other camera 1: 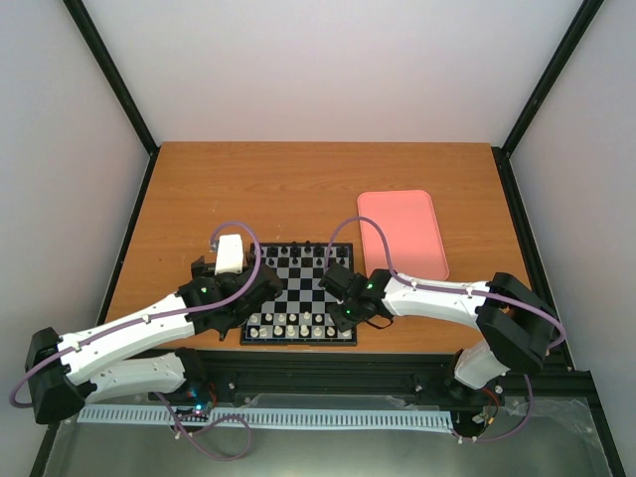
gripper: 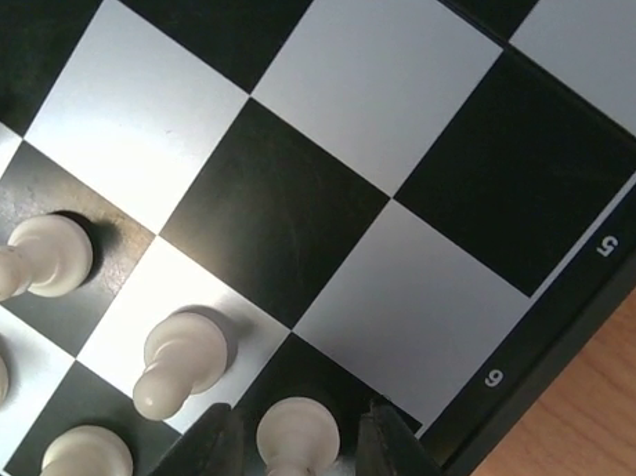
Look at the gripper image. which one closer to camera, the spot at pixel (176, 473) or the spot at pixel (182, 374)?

spot at pixel (176, 473)

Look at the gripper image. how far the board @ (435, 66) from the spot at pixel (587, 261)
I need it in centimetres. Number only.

4.4

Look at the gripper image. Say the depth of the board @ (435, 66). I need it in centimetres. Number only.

9.5

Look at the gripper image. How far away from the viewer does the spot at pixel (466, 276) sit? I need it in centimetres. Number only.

10.0

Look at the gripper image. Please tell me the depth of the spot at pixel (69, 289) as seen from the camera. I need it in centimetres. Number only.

10.0

